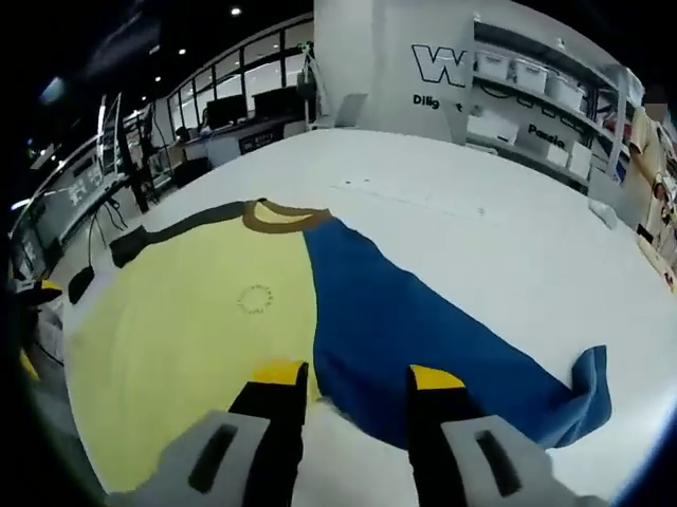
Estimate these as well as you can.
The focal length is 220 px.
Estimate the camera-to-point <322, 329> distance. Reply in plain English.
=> I'd estimate 16.2 cm.
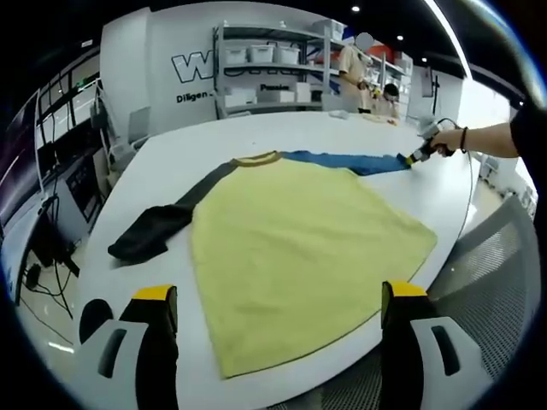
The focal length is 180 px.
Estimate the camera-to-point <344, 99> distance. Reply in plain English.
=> I'd estimate 135.7 cm.
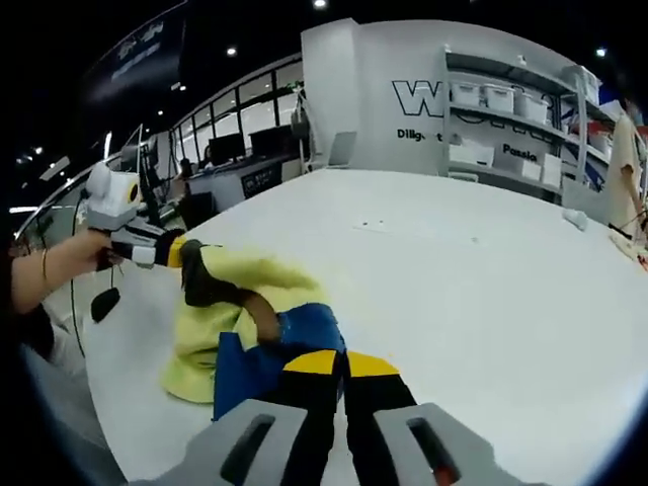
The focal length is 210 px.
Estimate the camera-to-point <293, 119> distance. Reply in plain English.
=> I'd estimate 214.8 cm.
